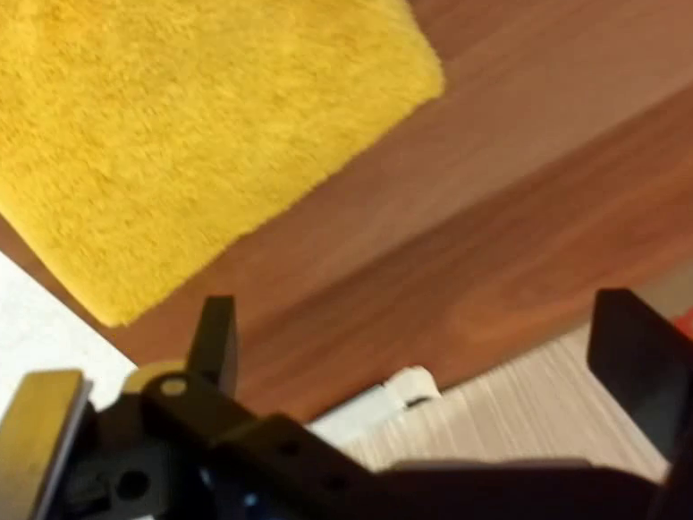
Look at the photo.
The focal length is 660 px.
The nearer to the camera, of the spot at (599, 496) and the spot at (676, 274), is the spot at (599, 496).
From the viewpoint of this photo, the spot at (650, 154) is 31.6 centimeters away.
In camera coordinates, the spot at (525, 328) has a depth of 36.6 centimeters.
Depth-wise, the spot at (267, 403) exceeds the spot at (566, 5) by 10.4 centimeters.
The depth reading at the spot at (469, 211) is 32.0 centimeters.
